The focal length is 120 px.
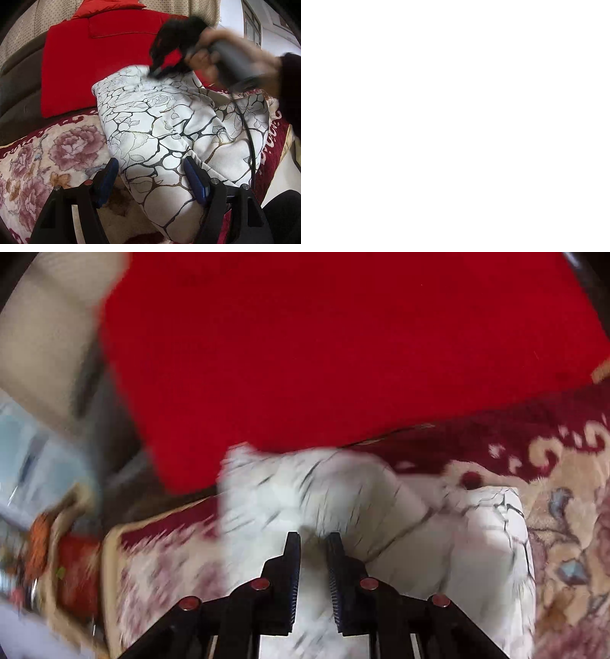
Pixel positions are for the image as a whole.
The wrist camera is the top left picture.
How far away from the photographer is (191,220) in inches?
2.56

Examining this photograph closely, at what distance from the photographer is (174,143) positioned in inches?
4.77

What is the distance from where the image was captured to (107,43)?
363 millimetres

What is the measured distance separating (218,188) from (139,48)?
525mm

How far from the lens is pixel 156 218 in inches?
3.26

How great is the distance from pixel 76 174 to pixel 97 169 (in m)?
0.042

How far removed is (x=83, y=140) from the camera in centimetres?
22.3

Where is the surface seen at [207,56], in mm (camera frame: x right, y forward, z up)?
(62, 95, 78)

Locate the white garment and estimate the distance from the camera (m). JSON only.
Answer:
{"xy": [159, 131], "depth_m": 0.133}

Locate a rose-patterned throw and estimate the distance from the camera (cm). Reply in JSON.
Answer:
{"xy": [62, 150], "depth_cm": 19.2}

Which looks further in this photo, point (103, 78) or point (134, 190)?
point (103, 78)

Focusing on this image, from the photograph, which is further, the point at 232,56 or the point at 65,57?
the point at 65,57

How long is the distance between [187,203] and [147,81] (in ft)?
0.723

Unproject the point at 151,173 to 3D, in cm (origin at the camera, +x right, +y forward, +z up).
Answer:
(0.2, 10.3, -4.2)

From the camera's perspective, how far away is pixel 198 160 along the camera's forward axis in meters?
0.108

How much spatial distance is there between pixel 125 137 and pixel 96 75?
35.1cm

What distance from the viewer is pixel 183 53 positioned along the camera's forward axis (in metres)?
0.125

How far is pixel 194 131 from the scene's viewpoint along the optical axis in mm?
132

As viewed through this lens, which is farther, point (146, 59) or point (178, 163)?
point (146, 59)

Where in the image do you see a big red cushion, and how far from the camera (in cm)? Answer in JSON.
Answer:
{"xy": [90, 71], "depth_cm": 35.2}
